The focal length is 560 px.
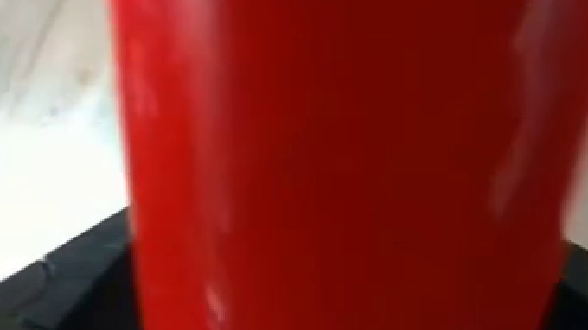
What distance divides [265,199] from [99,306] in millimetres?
29

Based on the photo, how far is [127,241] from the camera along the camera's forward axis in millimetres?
82

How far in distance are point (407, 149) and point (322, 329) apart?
0.021 m

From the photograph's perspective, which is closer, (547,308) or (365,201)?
(365,201)

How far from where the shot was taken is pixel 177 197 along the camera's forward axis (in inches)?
2.38

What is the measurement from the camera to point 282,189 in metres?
0.054

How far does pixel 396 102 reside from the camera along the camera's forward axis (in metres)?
0.051

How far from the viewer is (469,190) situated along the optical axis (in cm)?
5.6

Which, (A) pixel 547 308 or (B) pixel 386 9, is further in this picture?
(A) pixel 547 308

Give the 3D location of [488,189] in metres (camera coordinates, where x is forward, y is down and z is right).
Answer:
(0.057, 0.002, 0.019)

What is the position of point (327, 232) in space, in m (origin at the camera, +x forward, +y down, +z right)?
(0.055, 0.006, 0.003)

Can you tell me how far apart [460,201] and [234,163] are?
2.3cm

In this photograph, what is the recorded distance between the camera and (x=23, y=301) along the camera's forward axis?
0.210 feet

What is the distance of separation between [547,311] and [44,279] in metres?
0.065

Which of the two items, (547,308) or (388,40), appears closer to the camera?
(388,40)

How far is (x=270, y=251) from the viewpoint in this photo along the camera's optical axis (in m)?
0.056

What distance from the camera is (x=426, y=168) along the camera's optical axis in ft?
0.177

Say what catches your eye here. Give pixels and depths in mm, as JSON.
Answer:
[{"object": "stapler", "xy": [376, 107], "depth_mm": 51}]
